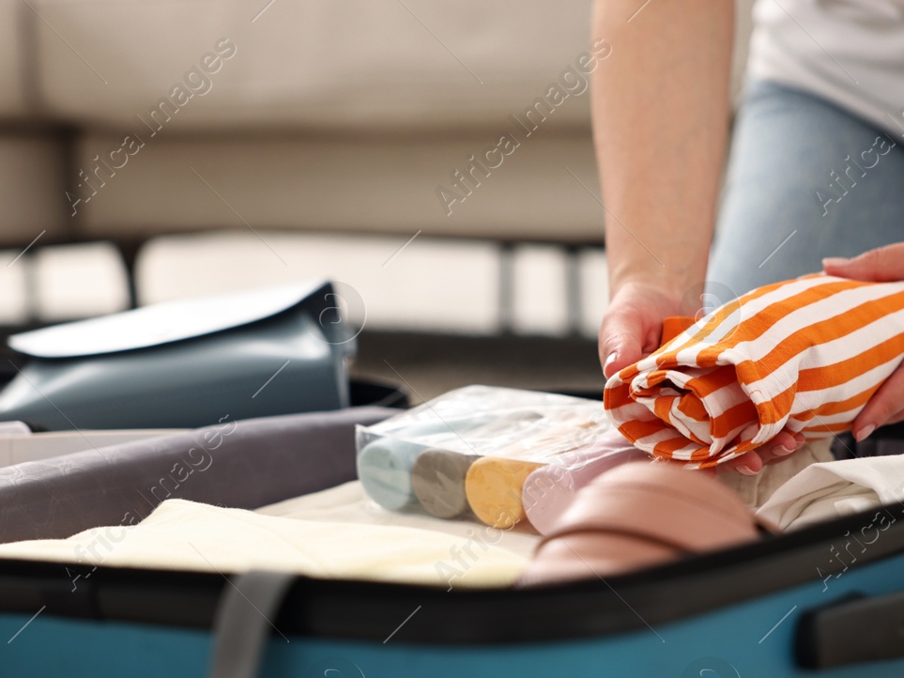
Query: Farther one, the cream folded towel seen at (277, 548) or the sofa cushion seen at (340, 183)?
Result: the sofa cushion
